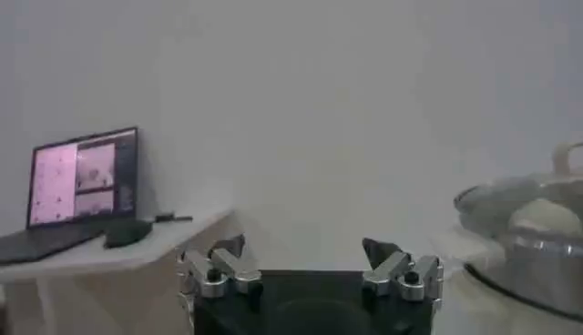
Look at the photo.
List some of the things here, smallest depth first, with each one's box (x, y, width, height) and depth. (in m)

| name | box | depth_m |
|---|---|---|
| black computer mouse | [104, 220, 48, 29] | 0.534 |
| black laptop | [0, 127, 138, 137] | 0.824 |

